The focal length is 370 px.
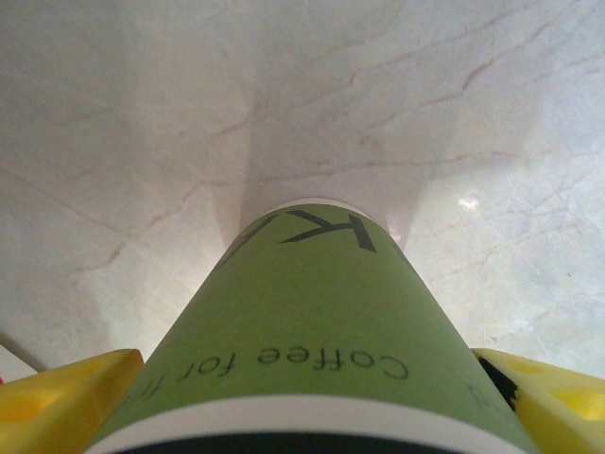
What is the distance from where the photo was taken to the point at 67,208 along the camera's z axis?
0.133 m

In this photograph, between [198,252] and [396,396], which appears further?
[198,252]

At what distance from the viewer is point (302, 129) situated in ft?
0.396

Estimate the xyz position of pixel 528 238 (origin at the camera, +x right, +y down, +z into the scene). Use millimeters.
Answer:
(85, 4, 136)

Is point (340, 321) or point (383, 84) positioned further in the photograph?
point (383, 84)

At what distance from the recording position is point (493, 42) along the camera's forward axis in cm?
10.9

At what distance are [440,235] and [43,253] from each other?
151 millimetres

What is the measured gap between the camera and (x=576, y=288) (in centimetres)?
14.4

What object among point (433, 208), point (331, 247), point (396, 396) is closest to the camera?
point (396, 396)

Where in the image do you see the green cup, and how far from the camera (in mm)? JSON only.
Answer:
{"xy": [302, 322], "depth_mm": 60}

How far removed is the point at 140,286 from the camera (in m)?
0.147

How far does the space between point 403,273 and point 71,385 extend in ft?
0.234

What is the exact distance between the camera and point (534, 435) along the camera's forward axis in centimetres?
6.6

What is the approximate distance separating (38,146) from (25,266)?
0.051 m

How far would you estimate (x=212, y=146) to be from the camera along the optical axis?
0.404ft

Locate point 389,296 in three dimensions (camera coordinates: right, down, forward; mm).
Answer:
(17, 13, 70)

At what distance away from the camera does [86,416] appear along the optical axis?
0.069 meters

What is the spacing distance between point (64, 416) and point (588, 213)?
0.163 m
